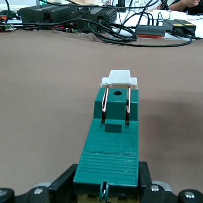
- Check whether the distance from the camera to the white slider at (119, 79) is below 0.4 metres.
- Yes
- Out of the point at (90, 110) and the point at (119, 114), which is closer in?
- The point at (119, 114)
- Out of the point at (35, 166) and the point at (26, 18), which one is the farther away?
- The point at (26, 18)
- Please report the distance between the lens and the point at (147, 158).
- Approx. 0.173 metres
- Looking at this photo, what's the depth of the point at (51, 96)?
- Approx. 0.277 metres
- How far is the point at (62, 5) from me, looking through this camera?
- Approx. 0.739 metres
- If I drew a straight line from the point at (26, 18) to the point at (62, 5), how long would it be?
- Approx. 0.139 metres
